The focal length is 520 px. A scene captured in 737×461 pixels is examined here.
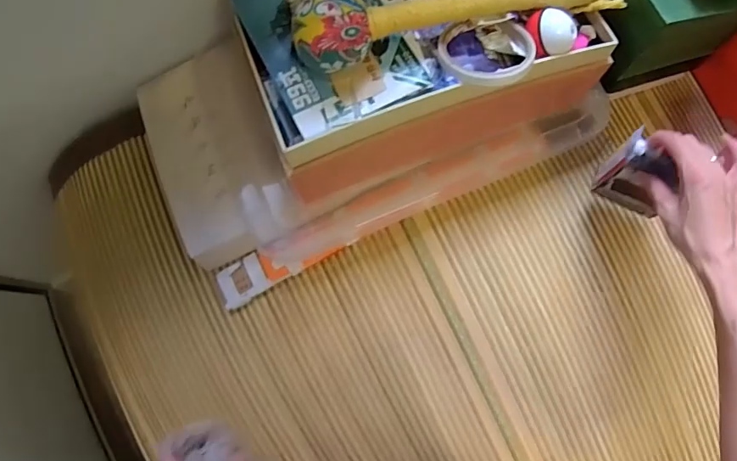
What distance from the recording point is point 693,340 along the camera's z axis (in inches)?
21.69

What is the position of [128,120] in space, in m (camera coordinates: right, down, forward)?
(-0.313, -0.151, 0.621)

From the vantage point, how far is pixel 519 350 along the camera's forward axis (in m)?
0.570

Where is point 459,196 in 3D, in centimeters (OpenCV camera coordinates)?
(10.6, -4.1, 60.8)

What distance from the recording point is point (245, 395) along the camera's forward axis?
1.892 feet

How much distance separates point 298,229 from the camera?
0.581 meters

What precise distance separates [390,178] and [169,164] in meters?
0.263

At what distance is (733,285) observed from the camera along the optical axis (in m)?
0.354

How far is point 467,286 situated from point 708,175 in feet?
0.979

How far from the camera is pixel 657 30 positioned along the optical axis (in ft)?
1.404

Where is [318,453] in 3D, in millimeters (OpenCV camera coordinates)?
(-64, 259, 577)

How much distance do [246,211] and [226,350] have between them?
161 mm

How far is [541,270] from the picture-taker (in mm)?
584

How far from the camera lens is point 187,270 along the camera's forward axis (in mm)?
592

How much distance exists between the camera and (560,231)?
1.949ft
